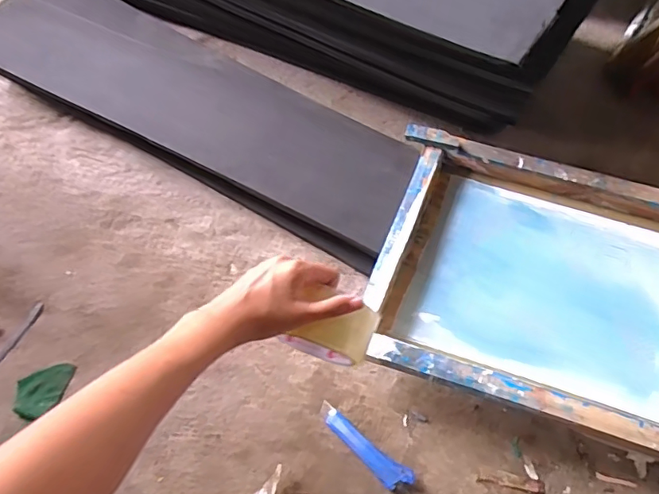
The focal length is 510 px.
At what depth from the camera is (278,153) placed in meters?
0.824

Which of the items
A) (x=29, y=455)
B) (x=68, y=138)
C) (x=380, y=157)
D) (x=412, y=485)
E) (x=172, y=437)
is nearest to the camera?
(x=29, y=455)

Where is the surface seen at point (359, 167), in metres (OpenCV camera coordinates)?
(0.050, -0.122, 0.790)

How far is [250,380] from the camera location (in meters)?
0.696

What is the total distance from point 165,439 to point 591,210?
25.30 inches

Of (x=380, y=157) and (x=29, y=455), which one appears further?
(x=380, y=157)

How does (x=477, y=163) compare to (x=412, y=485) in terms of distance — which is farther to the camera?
(x=477, y=163)

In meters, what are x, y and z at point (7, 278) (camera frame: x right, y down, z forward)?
(-0.449, 0.047, 0.811)

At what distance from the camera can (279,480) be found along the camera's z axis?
61.8 cm

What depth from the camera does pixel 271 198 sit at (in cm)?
81.1

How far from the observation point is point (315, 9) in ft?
2.871

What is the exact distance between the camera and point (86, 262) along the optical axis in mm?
817

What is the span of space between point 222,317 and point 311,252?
388 millimetres

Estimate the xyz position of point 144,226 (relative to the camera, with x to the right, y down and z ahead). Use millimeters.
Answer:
(-275, -30, 836)

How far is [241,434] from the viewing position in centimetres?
66.4

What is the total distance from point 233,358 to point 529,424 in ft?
1.316

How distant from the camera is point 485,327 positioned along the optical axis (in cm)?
62.4

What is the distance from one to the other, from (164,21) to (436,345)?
2.647 ft

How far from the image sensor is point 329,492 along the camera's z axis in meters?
0.610

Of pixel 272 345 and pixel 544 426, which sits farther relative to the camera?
pixel 272 345

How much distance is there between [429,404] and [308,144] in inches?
17.44

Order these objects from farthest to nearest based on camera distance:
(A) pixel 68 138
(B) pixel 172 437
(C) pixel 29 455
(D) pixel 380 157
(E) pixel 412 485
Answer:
(A) pixel 68 138 > (D) pixel 380 157 > (B) pixel 172 437 > (E) pixel 412 485 > (C) pixel 29 455

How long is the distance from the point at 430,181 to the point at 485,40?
19.2 centimetres
